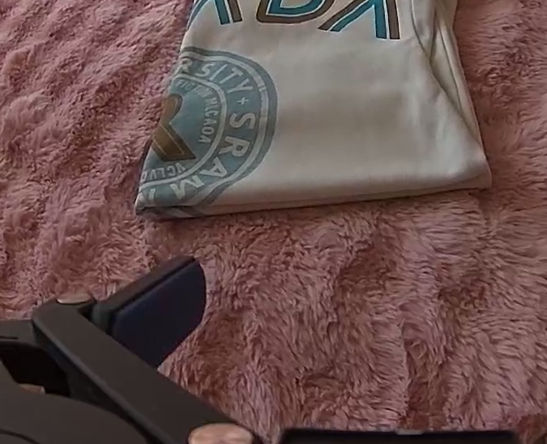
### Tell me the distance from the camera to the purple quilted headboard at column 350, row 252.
I can't see the purple quilted headboard here.

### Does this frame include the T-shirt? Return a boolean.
true

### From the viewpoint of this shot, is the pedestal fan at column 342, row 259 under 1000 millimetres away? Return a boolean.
I'd need a view that shows the pedestal fan, and this one doesn't.

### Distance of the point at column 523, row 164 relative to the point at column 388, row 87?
~117 millimetres

